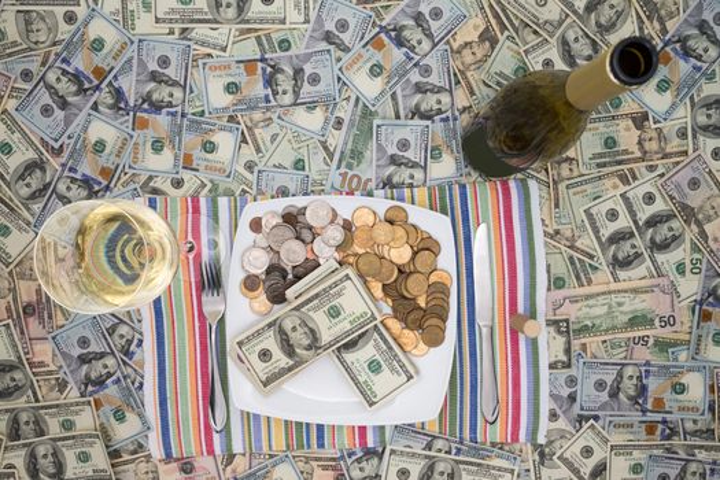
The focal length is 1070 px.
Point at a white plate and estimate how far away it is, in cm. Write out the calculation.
Pixel: (324, 375)
Edges: (338, 196), (343, 424)
Size in the image = sqrt((343 - 338)**2 + (424 - 196)**2) = 228 px
Physical size ~ 23.0 cm
Depth = focal length * physical size / size in the image = 1070 * 23.0 / 228 = 107.9 cm
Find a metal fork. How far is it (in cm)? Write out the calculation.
Pixel: (213, 320)
Edges: (210, 262), (218, 431)
Size in the image = sqrt((218 - 210)**2 + (431 - 262)**2) = 169 px
Physical size ~ 17.3 cm
Depth = focal length * physical size / size in the image = 1070 * 17.3 / 169 = 109.5 cm
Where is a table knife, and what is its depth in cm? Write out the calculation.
Pixel: (484, 322)
Edges: (480, 224), (491, 423)
Size in the image = sqrt((491 - 480)**2 + (423 - 224)**2) = 199 px
Physical size ~ 20.7 cm
Depth = focal length * physical size / size in the image = 1070 * 20.7 / 199 = 111.3 cm
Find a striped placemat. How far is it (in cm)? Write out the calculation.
Pixel: (464, 388)
Edges: (146, 364), (543, 301)
Size in the image = sqrt((543 - 146)**2 + (364 - 301)**2) = 402 px
Physical size ~ 42.5 cm
Depth = focal length * physical size / size in the image = 1070 * 42.5 / 402 = 113.1 cm
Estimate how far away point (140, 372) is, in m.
1.141
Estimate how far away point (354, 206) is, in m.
1.091
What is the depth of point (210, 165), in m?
1.141
